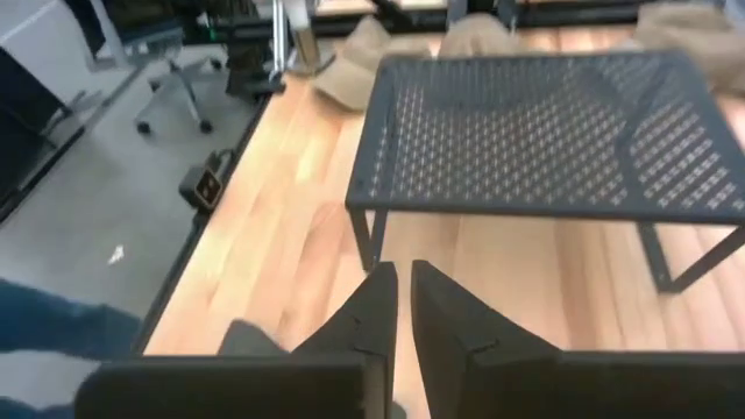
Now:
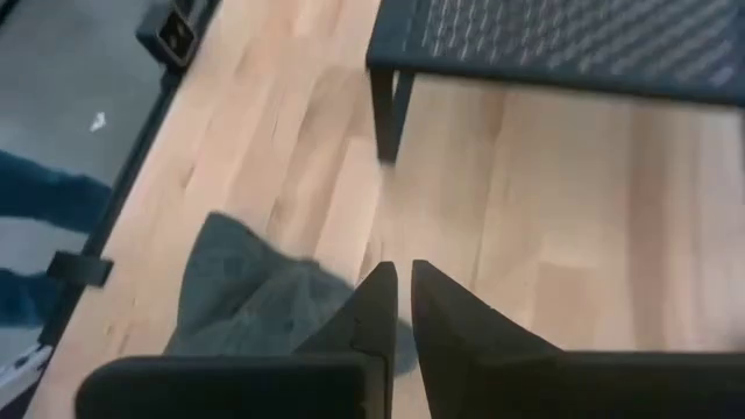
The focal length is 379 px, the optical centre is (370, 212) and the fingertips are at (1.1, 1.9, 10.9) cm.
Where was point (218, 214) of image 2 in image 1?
[239, 321]
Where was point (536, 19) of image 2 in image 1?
[473, 170]
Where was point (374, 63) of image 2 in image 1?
[352, 204]
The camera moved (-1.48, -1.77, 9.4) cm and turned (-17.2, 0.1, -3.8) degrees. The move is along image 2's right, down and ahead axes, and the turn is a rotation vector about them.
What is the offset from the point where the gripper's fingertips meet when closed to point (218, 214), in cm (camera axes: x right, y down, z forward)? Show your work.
Same point in image 1: (239, 321)
Lens distortion: small
Without the rotation = (239, 321) rotated by (17.2, -0.1, 3.8) degrees = (240, 196)
Disparity in x = 240 - 218 = 22 px
Pixels from centre = 240 - 370 = -130 px
Depth = (focal length · move right - pixels from centre · move ahead) / disparity = (379 · (-1.48) - (-130) · 9.4) / 22 = (-560.92 - (-1222)) / 22 = 661.08 / 22 = 30.0 cm
Right of the camera = (x - centre x) · depth / focal length = (218 - 370) · 30.0 / 379 = -12.0 cm
Down from the camera = (y - centre y) · depth / focal length = (214 - 212) · 30.0 / 379 = 0.2 cm
From the fingertips = (right, down, depth) - fingertips = (-12.0, 0.2, 30.0) - (1.1, 1.9, 10.9) = (-13.1, -1.7, 19.1) cm
Between the fingers? no
